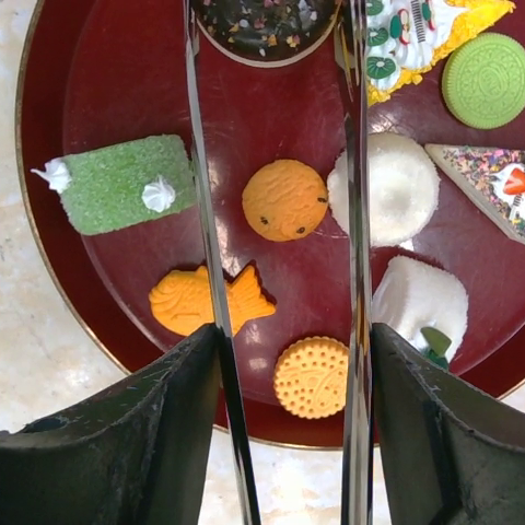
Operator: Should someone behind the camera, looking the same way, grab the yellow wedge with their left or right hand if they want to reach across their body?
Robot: left
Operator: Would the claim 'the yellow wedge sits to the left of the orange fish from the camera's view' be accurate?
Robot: no
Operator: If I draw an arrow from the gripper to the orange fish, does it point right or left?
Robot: left
